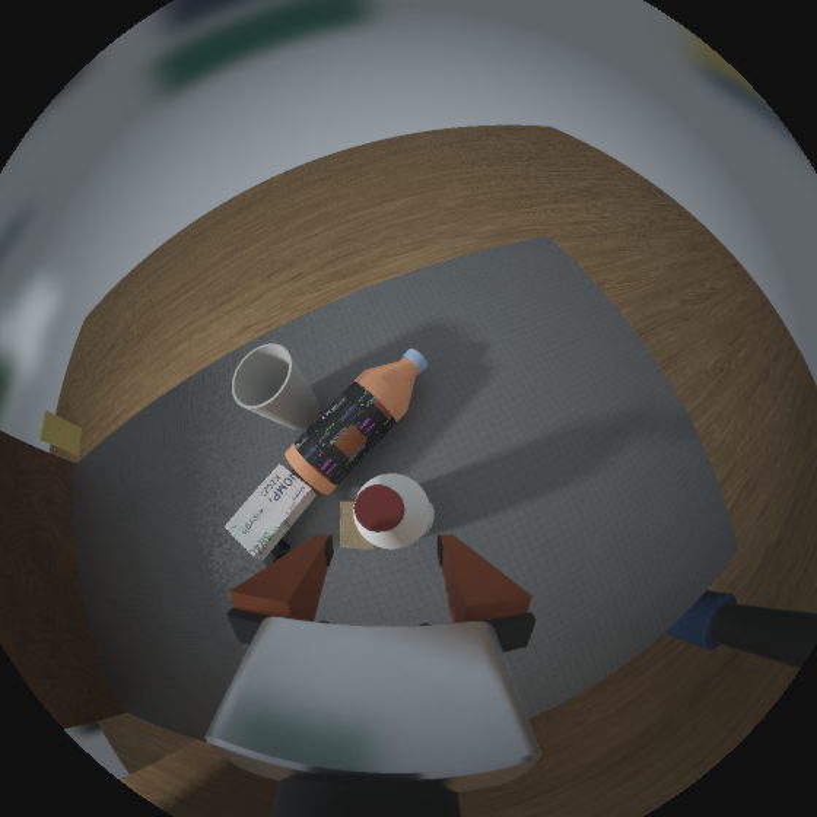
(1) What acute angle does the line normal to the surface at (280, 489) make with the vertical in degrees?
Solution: 19
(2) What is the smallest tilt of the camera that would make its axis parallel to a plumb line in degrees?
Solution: 23
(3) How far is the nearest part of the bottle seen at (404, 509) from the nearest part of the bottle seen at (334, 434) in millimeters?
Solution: 44
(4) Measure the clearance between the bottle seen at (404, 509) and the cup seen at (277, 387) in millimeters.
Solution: 126
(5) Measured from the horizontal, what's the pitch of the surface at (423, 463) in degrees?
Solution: 0
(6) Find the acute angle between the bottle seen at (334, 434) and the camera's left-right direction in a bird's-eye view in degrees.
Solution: 48
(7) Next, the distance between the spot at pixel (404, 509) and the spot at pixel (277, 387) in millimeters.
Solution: 252
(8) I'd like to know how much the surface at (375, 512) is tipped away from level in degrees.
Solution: 0
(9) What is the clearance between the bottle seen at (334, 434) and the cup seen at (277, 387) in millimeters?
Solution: 22
